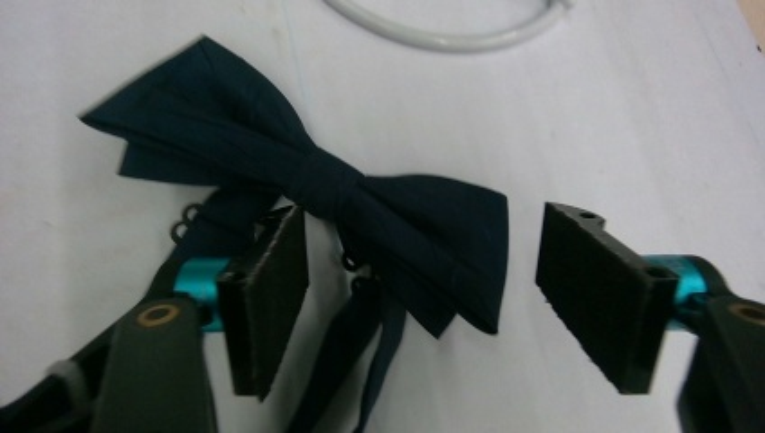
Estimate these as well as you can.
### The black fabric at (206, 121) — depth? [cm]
Roughly 10.8 cm from the viewpoint.

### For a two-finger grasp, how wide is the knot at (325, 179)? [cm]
Somewhere near 1.6 cm.

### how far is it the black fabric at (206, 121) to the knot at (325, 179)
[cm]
Around 3.6 cm.

